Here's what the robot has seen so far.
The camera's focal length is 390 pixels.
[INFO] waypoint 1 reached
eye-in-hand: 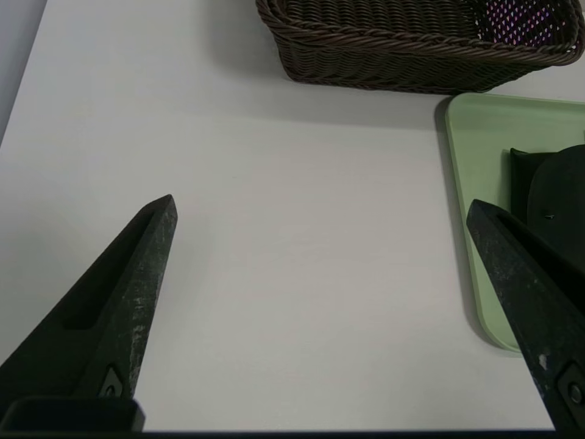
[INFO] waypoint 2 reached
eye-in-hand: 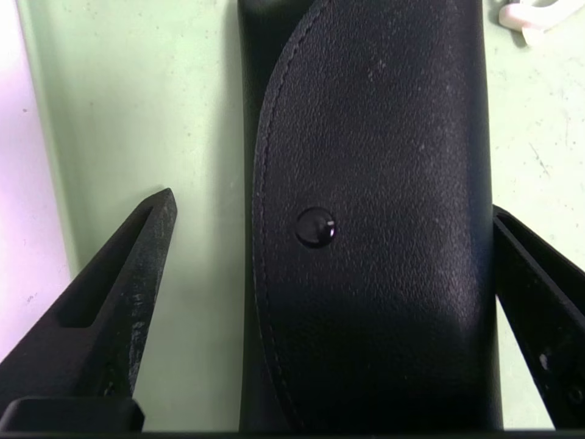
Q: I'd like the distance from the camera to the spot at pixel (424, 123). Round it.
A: 0.08 metres
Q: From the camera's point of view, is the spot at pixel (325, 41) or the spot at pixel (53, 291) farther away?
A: the spot at pixel (53, 291)
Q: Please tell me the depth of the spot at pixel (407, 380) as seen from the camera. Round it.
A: 0.08 metres
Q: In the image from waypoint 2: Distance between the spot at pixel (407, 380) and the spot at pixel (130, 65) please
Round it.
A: 0.11 metres
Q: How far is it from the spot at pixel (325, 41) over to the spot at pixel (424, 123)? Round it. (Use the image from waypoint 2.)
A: 0.03 metres
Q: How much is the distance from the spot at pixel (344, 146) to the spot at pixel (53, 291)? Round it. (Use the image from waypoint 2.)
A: 0.09 metres
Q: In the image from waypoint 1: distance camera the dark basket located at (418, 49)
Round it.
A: 0.32 metres
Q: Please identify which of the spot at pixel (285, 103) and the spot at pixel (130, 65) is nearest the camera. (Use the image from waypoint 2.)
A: the spot at pixel (285, 103)
